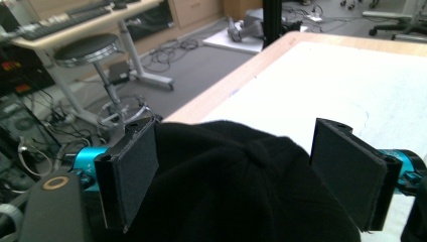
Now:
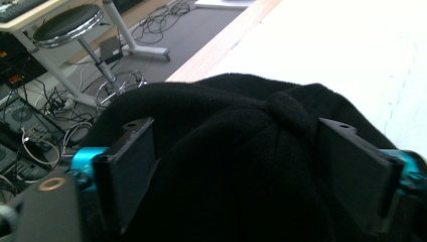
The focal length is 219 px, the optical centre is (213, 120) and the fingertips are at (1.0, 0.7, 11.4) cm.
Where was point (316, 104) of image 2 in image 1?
[281, 150]
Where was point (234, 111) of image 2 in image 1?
[224, 148]
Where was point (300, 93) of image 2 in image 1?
[272, 142]
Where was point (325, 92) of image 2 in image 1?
[290, 143]
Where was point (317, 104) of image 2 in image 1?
[282, 150]
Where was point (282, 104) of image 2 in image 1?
[252, 147]
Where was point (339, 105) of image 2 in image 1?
[298, 153]
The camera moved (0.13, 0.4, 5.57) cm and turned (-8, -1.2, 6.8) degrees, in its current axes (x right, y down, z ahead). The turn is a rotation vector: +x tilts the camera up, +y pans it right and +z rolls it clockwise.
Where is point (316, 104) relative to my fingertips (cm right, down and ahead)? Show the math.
Match in image 1: (281, 150)
Lens distortion: small
With the camera's turn undone = (281, 150) rotated by (8, 1.2, -6.8) degrees = (287, 111)
Shift in x = 287 − 316 = -29 px
Pixels from centre = 287 − 213 = 74 px
Depth = (focal length × move right − pixels from centre × move ahead) ÷ shift = (219 × 0.13 − 74 × 5.57) ÷ (-29) = (28.47 − 412.18) ÷ (-29) = -383.71 ÷ (-29) = 13.2 cm
Right of the camera = (x − centre x) × depth ÷ focal length = (316 − 213) × 13.2 ÷ 219 = 6.2 cm
Down from the camera = (y − centre y) × depth ÷ focal length = (104 − 120) × 13.2 ÷ 219 = -1.0 cm
Offset = (right, down, depth) − fingertips = (6.2, -1.0, 13.2) − (1.0, 0.7, 11.4) = (5.2, -1.7, 1.8) cm
Between the fingers? no
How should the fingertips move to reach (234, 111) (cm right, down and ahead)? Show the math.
Match in image 1: (224, 148)
Lens distortion: small
With the camera's turn undone = (224, 148) rotated by (8, 1.2, -6.8) degrees = (230, 116)
Shift in y = 116 − 111 = 5 px, too small to triangulate
Estimated depth ≈ 10.1 cm
Right of the camera = (x − centre x) × depth ÷ focal length = (234 − 213) × 10.1 ÷ 219 = 1.0 cm
Down from the camera = (y − centre y) × depth ÷ focal length = (111 − 120) × 10.1 ÷ 219 = -0.4 cm
Offset = (right, down, depth) − fingertips = (1.0, -0.4, 10.1) − (1.0, 0.7, 11.4) = (0.0, -1.1, -1.3) cm
Between the fingers? maybe
